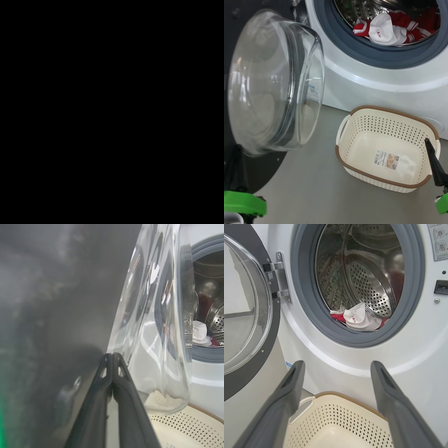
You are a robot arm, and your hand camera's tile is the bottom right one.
nearer to lens (the spot at <264, 264> / the spot at <355, 288>): spot at <264, 264>
nearer to lens (the door hinge at <280, 273> / the spot at <388, 358>): spot at <388, 358>
nearer to lens (the spot at <263, 273> / the spot at <341, 300>): spot at <263, 273>
the spot at <330, 390> z distance from camera (centimeters): 57.4
the spot at <316, 293> depth (centimeters): 54.9
d(the door hinge at <280, 273>, the spot at <341, 300>) (centimeters): 36.6
point-to-point distance the spot at <330, 390>–the spot at <263, 273> (centimeters): 41.6
